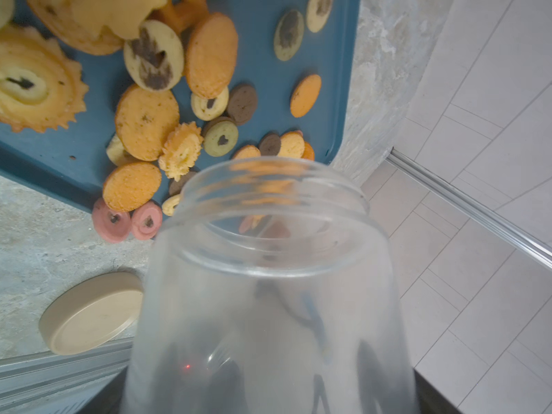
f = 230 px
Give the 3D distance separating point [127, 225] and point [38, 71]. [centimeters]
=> About 10.6 centimeters.
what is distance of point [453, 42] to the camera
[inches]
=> Approximately 18.4 inches.
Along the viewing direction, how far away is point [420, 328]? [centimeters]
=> The camera is 65.2 centimeters from point [420, 328].
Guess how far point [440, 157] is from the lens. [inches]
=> 26.8 inches.
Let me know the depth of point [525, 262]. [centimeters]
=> Point [525, 262] sits about 64.9 centimeters away.
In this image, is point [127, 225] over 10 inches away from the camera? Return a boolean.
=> false
